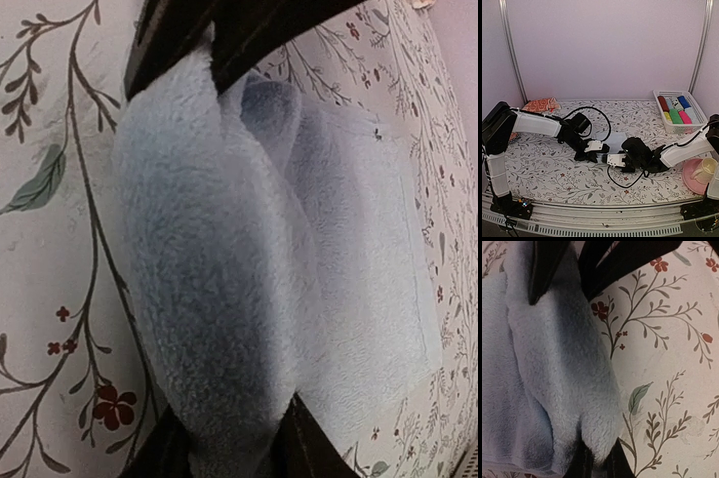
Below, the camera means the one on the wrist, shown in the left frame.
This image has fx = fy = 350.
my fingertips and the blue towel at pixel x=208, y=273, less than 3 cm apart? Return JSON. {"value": false}
